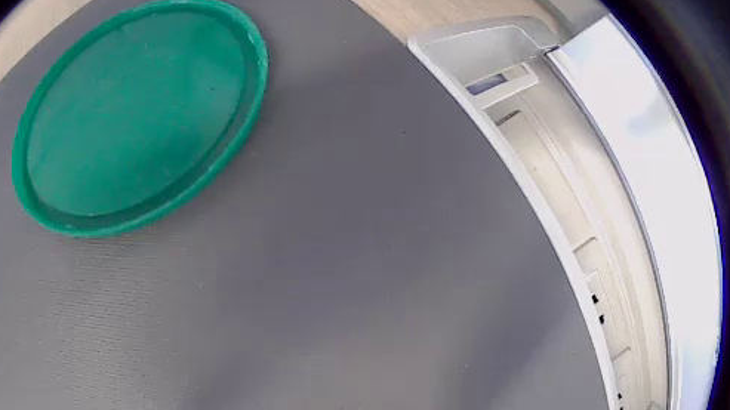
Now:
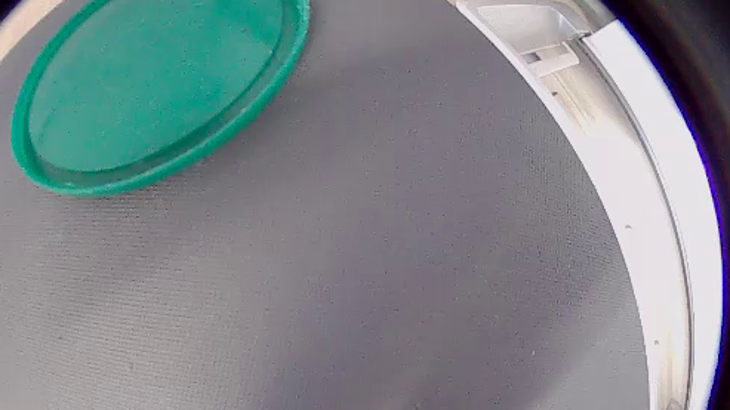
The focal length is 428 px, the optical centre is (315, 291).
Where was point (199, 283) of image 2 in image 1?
[181, 308]
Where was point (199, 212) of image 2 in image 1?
[179, 249]
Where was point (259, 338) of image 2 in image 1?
[232, 352]
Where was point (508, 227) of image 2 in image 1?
[444, 250]
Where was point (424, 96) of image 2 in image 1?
[368, 139]
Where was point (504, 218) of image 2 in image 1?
[440, 243]
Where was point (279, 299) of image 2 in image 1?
[246, 320]
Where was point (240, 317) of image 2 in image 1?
[215, 335]
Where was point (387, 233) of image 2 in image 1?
[334, 262]
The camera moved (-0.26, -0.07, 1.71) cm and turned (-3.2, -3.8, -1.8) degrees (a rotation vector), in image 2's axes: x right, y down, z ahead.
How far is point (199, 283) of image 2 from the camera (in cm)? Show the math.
Same point in image 1: (181, 308)
Lens distortion: too large to triangulate
Depth ≈ 7.8 cm
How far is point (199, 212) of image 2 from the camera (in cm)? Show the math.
Same point in image 1: (179, 249)
Lens distortion: too large to triangulate
Depth ≈ 7.8 cm
